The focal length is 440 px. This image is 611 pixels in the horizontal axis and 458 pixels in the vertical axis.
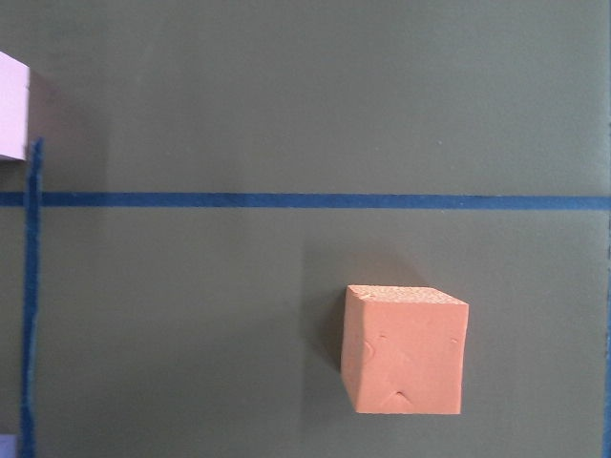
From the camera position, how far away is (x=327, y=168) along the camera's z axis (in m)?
0.28

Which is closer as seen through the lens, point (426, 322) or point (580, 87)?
point (426, 322)

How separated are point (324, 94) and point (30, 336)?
0.24 metres

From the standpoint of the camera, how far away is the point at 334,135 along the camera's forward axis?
283 mm

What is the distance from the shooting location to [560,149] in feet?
0.97

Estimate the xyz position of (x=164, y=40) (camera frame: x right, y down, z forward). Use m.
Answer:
(-0.087, -0.118, 0.274)

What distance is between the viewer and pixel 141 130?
0.28m

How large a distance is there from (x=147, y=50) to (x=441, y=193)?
0.679ft

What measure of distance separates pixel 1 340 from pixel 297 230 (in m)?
0.20

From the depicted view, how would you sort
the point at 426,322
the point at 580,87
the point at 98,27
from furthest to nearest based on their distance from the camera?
1. the point at 580,87
2. the point at 98,27
3. the point at 426,322

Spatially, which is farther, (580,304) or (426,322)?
(580,304)

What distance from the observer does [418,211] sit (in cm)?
29.0

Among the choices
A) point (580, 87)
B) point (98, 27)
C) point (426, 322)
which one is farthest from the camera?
point (580, 87)

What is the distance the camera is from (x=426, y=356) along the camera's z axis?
235 mm

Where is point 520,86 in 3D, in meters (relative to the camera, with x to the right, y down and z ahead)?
(0.142, -0.095, 0.291)

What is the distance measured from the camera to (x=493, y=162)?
0.957ft

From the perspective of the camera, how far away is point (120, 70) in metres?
0.27

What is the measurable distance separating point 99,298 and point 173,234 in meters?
0.06

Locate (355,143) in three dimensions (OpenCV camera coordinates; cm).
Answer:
(3.2, -5.6, 28.5)

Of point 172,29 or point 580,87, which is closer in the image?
point 172,29

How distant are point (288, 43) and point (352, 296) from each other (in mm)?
163

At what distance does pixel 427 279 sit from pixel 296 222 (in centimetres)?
9.4

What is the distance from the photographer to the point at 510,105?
0.29 metres
